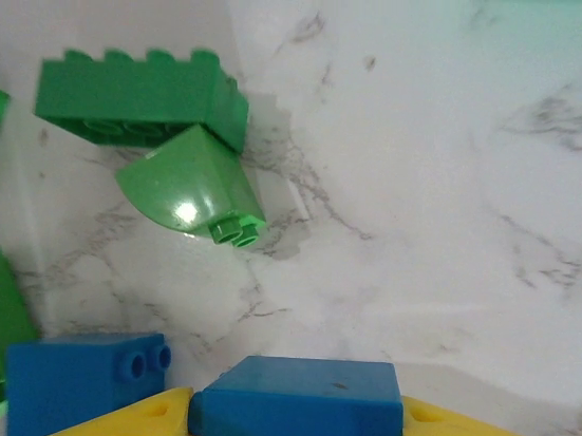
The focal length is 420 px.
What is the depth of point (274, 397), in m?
0.076
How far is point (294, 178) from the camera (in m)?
0.146
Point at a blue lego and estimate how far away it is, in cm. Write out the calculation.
Position in the image: (300, 406)
Endpoints: (192, 431), (401, 431)
Apparent size = 401 - 192 = 209 px
Real size ≈ 3.9 cm
Distance = focal length · real size / apparent size = 420 · 3.9 / 209 = 7.8 cm
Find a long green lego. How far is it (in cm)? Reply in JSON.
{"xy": [136, 100], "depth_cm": 12.7}
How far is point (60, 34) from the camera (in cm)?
17.4
